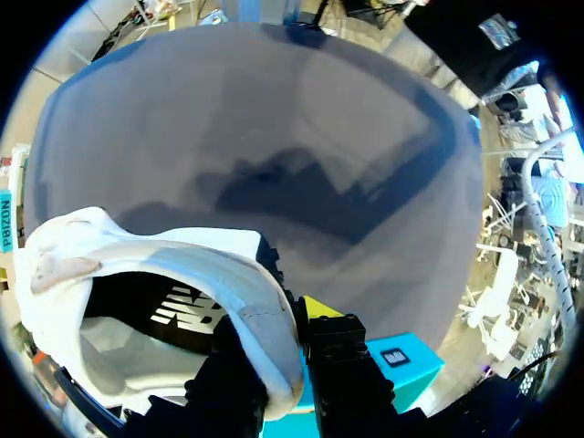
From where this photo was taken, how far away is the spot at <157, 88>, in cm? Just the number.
22.4

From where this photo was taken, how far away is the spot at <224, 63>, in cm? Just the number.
23.8

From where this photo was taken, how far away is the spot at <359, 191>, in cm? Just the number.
29.6

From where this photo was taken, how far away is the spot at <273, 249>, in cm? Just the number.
27.7

